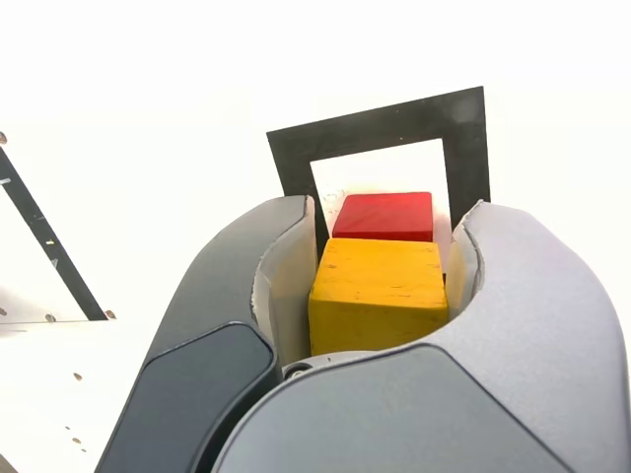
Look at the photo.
1. What's the distance to the surface at (190, 412) from the camera position?
(1) 171 millimeters
(2) 36 millimeters
(3) 102 millimeters
(4) 61 millimeters
4
2. what depth is the surface at (416, 233) at
(1) 72 millimeters
(2) 150 millimeters
2
3. Find which of the surface at (44, 243) and the surface at (446, 153) lies farther from the camera.
(1) the surface at (44, 243)
(2) the surface at (446, 153)
1
4. Please tell me the depth of the surface at (90, 104) as seen from the camera.
(1) 204 millimeters
(2) 328 millimeters
1
